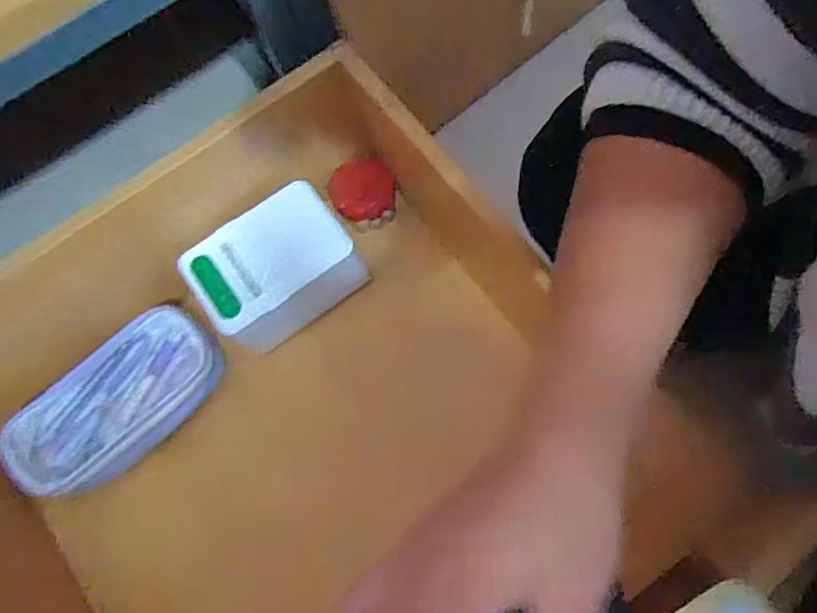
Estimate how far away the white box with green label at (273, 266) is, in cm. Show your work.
Edge pixels: (205, 314), (341, 222)
True size ≈ 17.4 cm
Apparent size = √((341 - 205)² + (314 - 222)²) = 164 px
Focal length ≈ 590 px
Distance = focal length · true size / apparent size = 590 · 17.4 / 164 = 62.6 cm
